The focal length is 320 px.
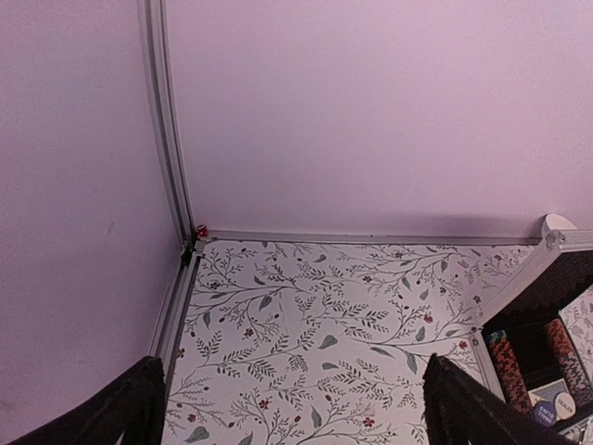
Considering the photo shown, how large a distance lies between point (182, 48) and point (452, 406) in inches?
19.52

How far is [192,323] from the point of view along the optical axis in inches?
17.71

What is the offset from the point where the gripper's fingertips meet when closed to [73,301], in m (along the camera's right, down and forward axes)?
(-0.230, 0.036, 0.174)

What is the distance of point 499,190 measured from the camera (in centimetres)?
56.0

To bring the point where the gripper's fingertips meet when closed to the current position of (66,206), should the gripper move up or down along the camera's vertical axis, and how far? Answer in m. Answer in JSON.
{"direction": "up", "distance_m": 0.063}

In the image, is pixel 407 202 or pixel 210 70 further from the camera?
pixel 407 202

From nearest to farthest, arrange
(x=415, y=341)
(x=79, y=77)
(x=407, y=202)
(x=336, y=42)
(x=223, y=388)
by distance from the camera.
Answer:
1. (x=79, y=77)
2. (x=223, y=388)
3. (x=336, y=42)
4. (x=415, y=341)
5. (x=407, y=202)

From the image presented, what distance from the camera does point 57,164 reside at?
240mm

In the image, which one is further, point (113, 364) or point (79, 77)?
point (113, 364)

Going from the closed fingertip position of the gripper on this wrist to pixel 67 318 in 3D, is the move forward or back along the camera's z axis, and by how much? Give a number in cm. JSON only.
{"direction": "forward", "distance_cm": 15.9}

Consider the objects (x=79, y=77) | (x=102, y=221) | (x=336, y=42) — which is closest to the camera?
(x=79, y=77)

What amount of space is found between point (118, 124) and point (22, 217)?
0.192 meters

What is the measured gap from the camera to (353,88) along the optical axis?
1.467 ft

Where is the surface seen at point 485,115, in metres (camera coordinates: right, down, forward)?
(0.334, -0.179, 0.462)

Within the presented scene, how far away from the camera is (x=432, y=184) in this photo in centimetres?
55.6

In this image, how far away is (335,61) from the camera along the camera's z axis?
42.1 cm

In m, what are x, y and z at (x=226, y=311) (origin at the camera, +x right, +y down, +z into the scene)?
(-0.104, 0.147, 0.472)

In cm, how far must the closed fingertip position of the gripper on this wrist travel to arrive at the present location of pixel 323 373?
35.0

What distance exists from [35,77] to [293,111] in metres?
0.362

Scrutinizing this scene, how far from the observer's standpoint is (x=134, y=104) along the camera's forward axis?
382 mm

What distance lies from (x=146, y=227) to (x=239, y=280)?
0.176 m

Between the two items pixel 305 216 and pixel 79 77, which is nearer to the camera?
pixel 79 77

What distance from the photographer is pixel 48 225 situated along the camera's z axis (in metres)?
0.231

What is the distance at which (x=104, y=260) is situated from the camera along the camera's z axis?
0.334 metres

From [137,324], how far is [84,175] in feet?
0.797

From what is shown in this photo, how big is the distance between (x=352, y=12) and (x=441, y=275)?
471 millimetres

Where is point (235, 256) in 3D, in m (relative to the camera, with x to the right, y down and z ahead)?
(-0.104, 0.069, 0.562)
